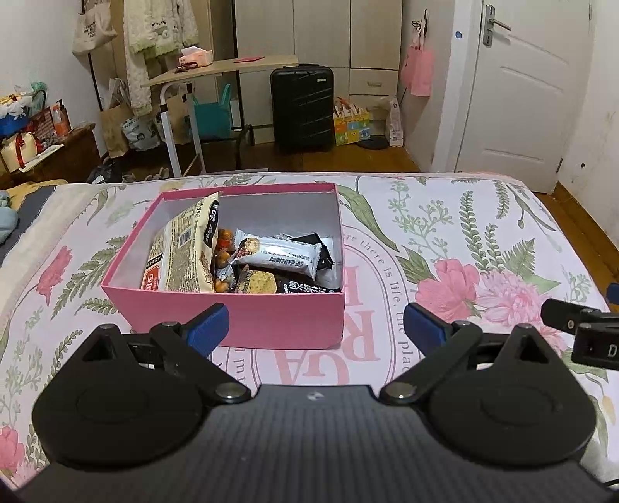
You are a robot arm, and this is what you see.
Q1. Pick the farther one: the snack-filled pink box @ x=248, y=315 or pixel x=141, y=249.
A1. pixel x=141, y=249

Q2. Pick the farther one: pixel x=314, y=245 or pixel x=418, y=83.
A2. pixel x=418, y=83

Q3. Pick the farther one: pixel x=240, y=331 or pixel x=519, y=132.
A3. pixel x=519, y=132

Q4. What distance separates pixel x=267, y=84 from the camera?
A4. 157.5 centimeters

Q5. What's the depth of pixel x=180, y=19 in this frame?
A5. 117.7 centimeters

